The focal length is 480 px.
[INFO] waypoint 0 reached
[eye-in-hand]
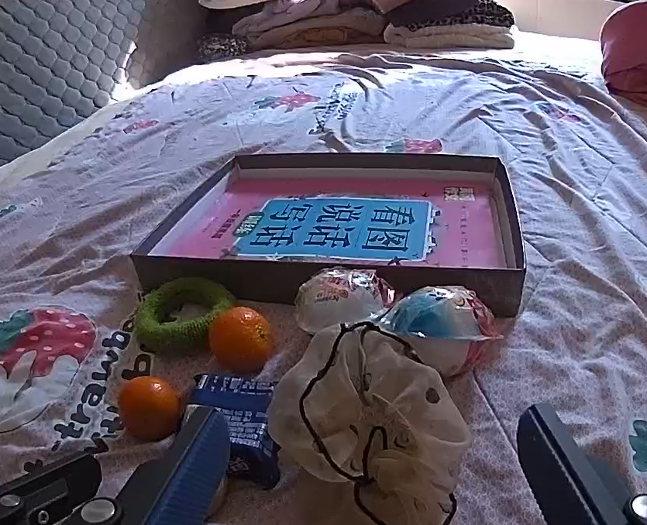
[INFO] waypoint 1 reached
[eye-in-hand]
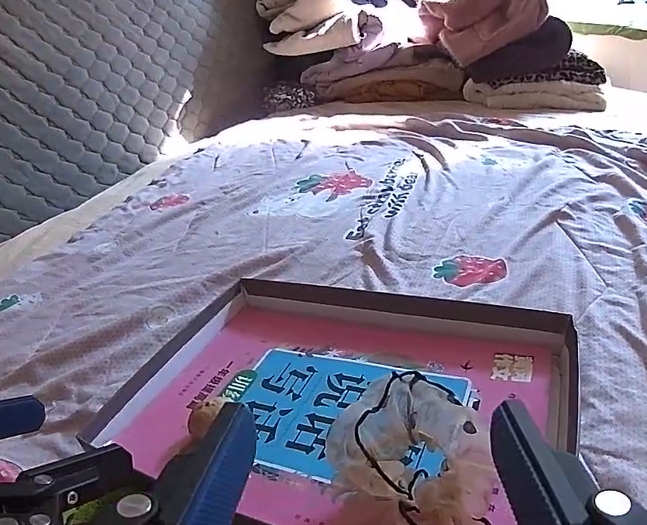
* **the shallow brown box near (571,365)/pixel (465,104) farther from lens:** pixel (465,104)
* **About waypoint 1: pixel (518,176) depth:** 63.1 cm
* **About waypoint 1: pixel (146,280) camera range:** 52.3 cm
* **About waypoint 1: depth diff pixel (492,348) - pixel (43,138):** -44.9 cm
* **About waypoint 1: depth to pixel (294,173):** 74.4 cm
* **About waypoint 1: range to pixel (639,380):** 28.5 cm
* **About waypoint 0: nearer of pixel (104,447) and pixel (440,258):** pixel (104,447)
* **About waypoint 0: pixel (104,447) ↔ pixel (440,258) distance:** 27.7 cm
